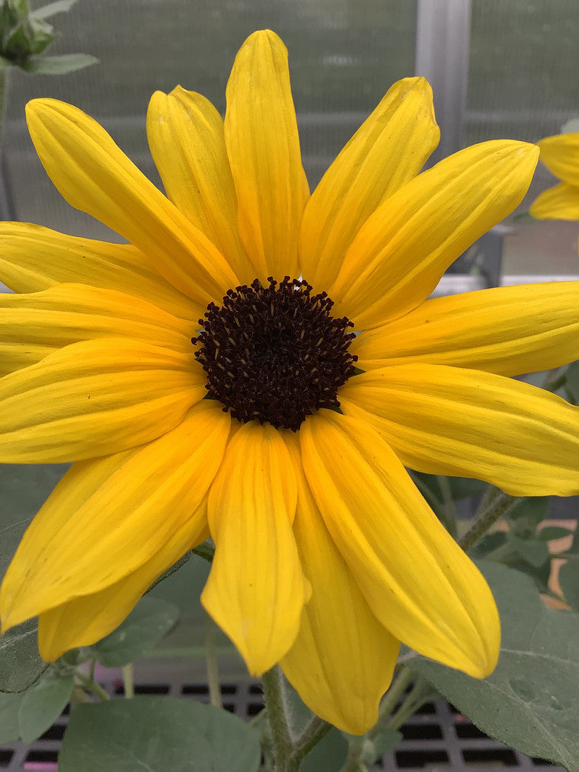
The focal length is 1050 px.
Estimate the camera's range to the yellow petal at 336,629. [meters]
0.203 meters
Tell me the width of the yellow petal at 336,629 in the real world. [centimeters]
1.9 centimeters
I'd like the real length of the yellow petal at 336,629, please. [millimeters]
59 millimeters
